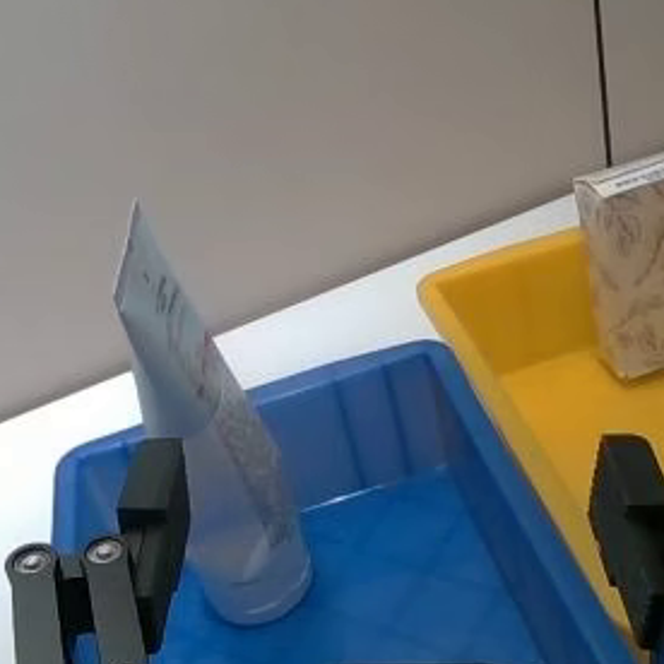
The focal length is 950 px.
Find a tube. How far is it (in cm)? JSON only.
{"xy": [208, 455], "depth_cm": 29.3}
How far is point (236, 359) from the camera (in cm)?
50.3
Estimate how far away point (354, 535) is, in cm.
38.0
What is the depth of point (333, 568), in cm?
36.6
